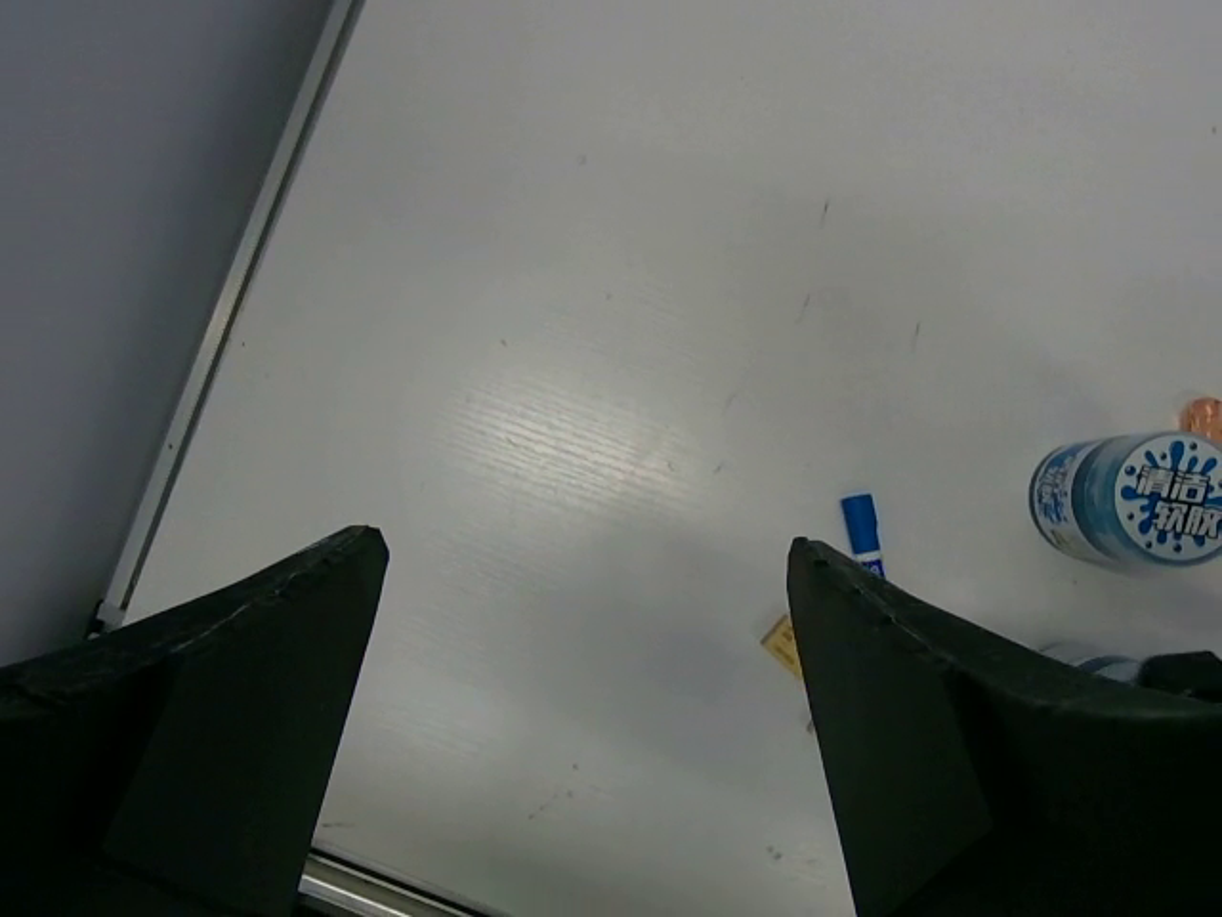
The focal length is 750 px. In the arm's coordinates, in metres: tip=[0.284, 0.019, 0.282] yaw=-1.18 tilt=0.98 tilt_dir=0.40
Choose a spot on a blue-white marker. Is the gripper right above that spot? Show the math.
Blue-white marker: at (860, 507)
Where the gripper would land: (602, 544)
Offset right in the image ≈ 0.140 m
Offset up in the image ≈ 0.021 m
Image right, in the arm's axes = (cos(yaw), sin(yaw)) = (cos(-1.18), sin(-1.18)) = (0.381, -0.925)
Image up, in the arm's axes = (-sin(yaw), cos(yaw)) = (0.925, 0.381)
Move = offset right × image right + offset up × image up = 0.140 × (0.381, -0.925) + 0.021 × (0.925, 0.381) = (0.073, -0.121) m
Goal = tip + move = (0.284, 0.019) + (0.073, -0.121) = (0.357, -0.102) m
Distance to move = √(0.073² + (-0.121)²) = 0.141 m
Lined up (within 0.02 m)? 0.141 ≥ 0.02, so no
